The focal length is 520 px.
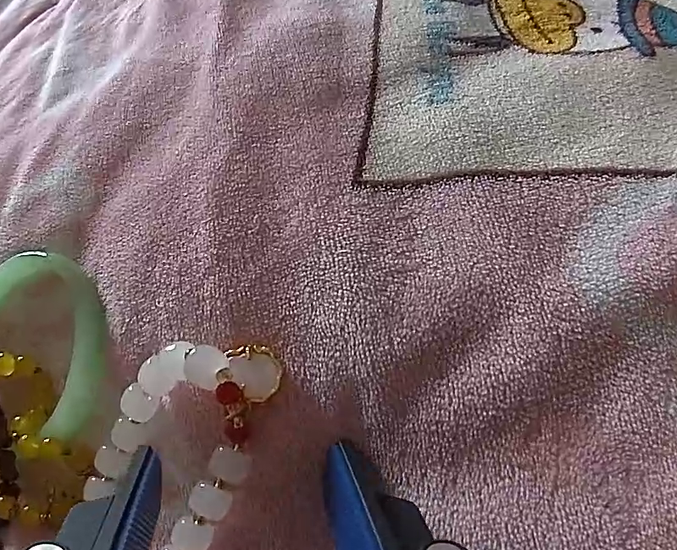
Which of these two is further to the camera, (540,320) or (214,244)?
(214,244)

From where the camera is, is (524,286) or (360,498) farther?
(524,286)

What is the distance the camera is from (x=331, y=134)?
0.514 ft

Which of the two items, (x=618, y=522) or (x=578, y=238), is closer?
(x=618, y=522)

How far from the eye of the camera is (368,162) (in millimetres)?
147

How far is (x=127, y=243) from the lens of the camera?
0.511ft

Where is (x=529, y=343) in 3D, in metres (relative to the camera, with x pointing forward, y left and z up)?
(0.108, -0.042, -0.014)

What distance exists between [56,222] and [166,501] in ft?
0.385

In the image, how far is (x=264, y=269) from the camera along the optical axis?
0.136m

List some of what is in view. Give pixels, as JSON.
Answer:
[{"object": "separate white bead bracelet", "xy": [196, 447]}]

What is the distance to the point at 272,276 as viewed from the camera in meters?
0.134

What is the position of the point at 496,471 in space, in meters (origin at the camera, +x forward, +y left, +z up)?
(0.097, -0.033, -0.038)

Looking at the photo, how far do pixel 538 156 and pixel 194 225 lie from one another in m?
0.100

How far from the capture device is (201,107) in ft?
0.587

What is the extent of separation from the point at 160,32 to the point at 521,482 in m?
0.244

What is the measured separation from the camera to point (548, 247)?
11.9cm

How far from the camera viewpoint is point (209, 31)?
21.2 centimetres

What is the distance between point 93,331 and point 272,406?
0.067 m
